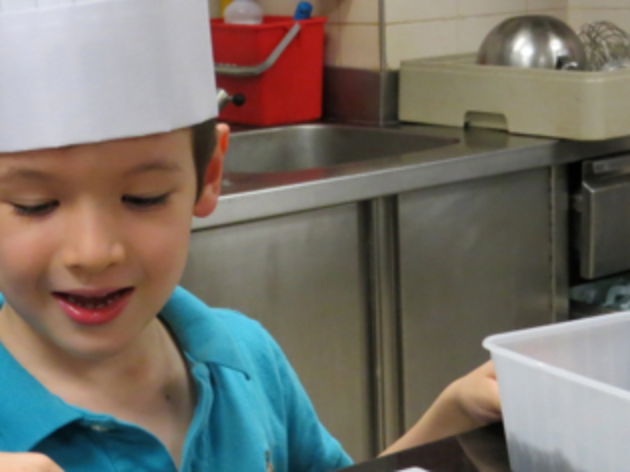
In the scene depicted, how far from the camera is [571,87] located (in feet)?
7.54

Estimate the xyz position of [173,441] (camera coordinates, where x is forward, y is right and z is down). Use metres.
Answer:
(1.06, -0.12, 0.17)

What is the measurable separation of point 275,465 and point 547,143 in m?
1.30

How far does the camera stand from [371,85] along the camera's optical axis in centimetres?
268

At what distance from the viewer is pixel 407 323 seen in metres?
2.23

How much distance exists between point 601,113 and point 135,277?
1.56m

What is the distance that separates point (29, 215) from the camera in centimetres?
86

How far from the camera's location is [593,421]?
0.88m

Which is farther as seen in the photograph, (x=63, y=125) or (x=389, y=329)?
(x=389, y=329)

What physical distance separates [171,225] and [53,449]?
0.22m

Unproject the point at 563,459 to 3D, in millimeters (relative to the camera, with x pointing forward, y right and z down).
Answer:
(905, 173, 157)

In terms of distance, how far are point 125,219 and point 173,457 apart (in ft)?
0.88

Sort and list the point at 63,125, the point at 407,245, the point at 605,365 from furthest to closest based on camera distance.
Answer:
the point at 407,245 > the point at 605,365 > the point at 63,125

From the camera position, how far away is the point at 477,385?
3.55ft

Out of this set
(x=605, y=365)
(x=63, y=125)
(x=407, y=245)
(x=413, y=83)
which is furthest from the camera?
(x=413, y=83)

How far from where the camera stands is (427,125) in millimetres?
2628

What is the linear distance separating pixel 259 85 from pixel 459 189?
580 millimetres

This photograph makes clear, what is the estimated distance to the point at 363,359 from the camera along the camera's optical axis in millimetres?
2204

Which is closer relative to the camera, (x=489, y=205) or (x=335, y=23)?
(x=489, y=205)

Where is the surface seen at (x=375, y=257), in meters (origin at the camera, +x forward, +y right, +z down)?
(2.18, 0.10, 0.04)

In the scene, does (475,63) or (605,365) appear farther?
(475,63)

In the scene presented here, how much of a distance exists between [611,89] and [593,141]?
11 centimetres

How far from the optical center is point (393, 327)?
2.22 meters
